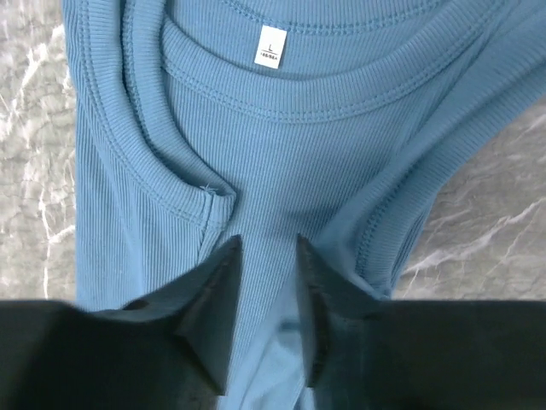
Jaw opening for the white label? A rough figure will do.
approximately 0.01 meters
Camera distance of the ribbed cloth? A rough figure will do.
approximately 0.17 meters
